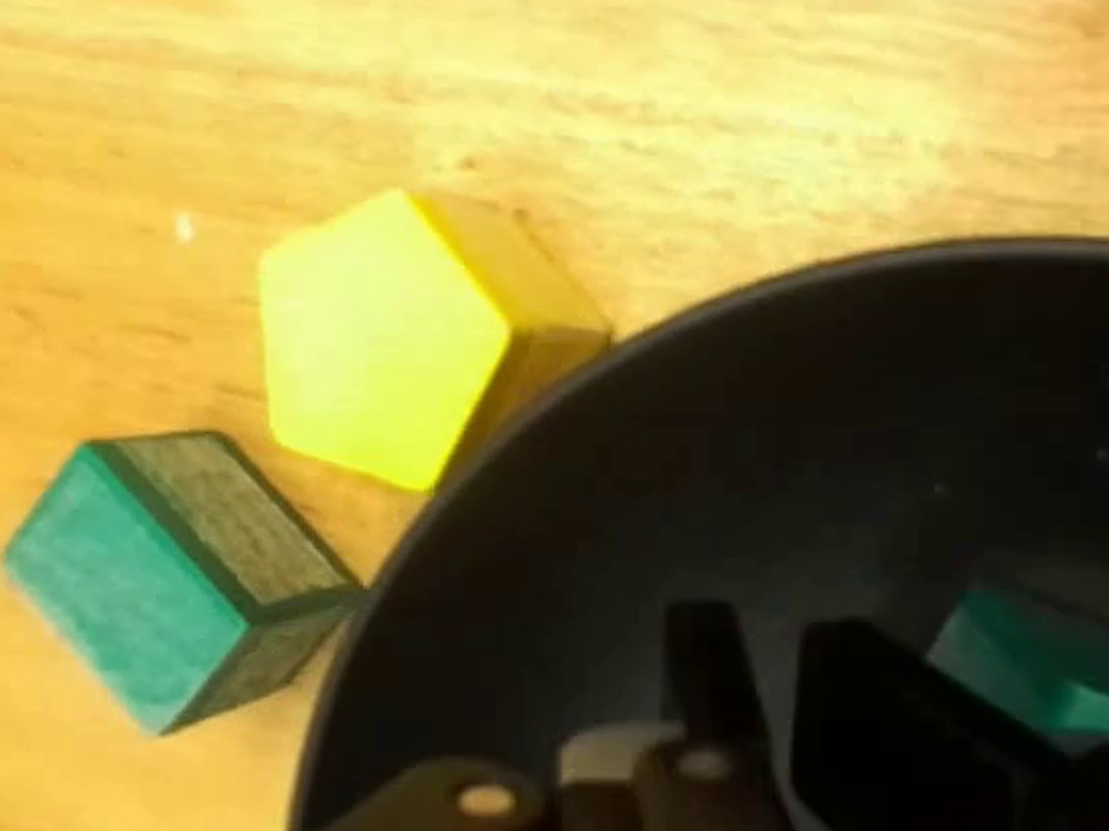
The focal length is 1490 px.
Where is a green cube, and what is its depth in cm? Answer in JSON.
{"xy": [173, 566], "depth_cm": 22.2}
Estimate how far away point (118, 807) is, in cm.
28.1
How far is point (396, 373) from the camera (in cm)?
19.9
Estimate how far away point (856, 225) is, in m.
0.21
